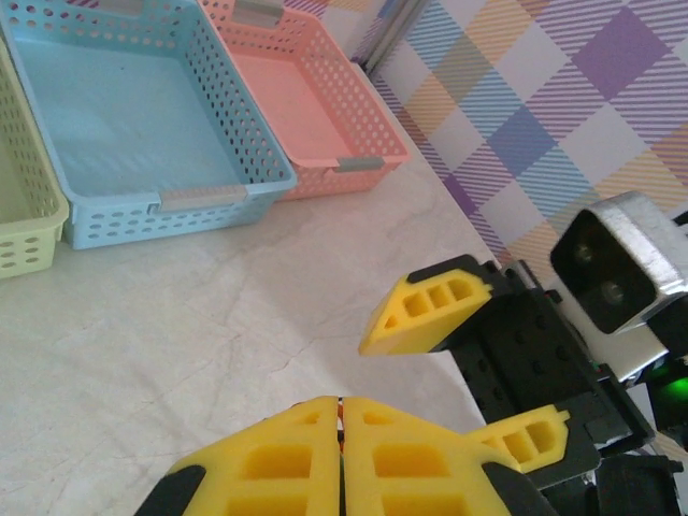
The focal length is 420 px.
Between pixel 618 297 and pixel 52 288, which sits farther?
pixel 52 288

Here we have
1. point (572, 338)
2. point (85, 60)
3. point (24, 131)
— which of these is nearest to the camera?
point (572, 338)

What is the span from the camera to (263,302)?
0.43 meters

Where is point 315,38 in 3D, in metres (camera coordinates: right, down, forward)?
(-0.035, -0.344, 0.651)

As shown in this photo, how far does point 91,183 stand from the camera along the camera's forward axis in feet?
1.31

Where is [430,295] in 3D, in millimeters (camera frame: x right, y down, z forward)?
(44, 17, 199)

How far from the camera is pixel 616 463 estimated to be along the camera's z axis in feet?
1.29

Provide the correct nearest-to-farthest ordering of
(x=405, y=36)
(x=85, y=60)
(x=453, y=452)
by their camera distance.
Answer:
(x=453, y=452) → (x=85, y=60) → (x=405, y=36)

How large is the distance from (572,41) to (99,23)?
642mm

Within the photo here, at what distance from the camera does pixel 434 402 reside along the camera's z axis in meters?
0.48

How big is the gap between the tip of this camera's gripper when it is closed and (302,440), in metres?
0.02

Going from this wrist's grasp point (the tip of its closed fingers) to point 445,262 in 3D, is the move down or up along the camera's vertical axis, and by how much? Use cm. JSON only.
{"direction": "up", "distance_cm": 3.4}

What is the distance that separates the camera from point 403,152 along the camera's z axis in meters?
0.58

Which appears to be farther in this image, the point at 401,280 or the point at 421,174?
the point at 421,174

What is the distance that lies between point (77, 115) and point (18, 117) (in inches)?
4.41

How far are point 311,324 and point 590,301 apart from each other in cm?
31.4

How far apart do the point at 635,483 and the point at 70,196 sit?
527 millimetres

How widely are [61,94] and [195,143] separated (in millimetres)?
138

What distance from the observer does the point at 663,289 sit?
13.4 centimetres

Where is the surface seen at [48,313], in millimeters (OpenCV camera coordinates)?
(-226, 42, 327)

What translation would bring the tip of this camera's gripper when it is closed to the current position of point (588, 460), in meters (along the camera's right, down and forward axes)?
(0.093, 0.040, 0.064)

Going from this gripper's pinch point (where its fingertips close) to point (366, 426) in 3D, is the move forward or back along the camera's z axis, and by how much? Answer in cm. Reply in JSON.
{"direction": "back", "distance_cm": 1.8}

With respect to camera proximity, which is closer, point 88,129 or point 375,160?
point 88,129

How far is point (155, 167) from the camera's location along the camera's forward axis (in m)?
0.45

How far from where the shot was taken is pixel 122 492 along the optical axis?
11.53 inches

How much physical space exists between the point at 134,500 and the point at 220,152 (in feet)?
1.20

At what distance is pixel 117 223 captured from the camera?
0.35 metres
